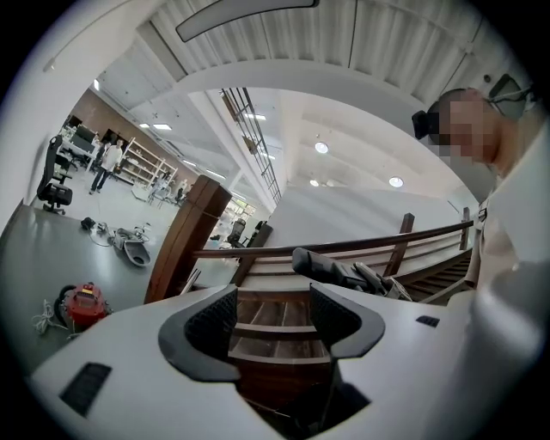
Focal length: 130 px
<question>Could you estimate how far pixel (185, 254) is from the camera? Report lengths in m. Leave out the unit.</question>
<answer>0.576</answer>
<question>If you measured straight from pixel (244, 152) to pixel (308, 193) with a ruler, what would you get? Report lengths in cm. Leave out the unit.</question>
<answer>224.5</answer>
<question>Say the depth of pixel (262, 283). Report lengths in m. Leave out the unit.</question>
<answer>1.874</answer>
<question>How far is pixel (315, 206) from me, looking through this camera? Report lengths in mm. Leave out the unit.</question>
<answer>2008</answer>
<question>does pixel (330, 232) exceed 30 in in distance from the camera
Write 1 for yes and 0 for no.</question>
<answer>1</answer>
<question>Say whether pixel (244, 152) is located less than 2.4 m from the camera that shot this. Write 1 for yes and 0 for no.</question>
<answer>0</answer>
